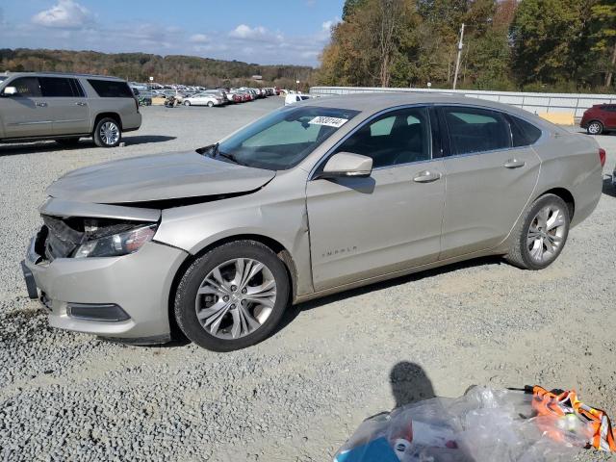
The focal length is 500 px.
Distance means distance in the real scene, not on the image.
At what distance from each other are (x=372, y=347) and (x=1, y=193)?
688 cm

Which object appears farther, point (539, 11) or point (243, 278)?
point (539, 11)

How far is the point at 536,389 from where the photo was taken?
2.76 meters

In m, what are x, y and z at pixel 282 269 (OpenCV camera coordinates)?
(-0.17, 0.25, 3.29)

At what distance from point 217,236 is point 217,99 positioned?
1738 inches

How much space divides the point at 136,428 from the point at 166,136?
15.1m

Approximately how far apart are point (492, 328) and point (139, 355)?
2.49 metres

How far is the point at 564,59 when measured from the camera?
4831 cm

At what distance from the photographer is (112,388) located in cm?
287

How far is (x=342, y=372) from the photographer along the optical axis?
308 cm

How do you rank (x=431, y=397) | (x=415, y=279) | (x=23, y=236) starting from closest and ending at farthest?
(x=431, y=397) → (x=415, y=279) → (x=23, y=236)

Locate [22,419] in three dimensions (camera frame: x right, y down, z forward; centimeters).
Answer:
(-149, 98, 260)

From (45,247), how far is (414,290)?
286 cm

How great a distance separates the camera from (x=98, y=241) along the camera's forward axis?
2.92m

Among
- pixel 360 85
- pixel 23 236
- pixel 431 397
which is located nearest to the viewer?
pixel 431 397

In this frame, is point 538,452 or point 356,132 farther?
point 356,132

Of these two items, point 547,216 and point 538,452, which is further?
point 547,216

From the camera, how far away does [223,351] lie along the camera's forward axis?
3.23 m

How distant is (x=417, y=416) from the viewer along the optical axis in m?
2.47

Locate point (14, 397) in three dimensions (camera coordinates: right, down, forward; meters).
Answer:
(-1.63, 0.93, 2.76)

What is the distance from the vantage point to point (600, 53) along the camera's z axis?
4372cm

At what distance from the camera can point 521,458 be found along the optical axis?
2207 millimetres

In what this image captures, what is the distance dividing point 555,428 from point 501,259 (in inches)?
108
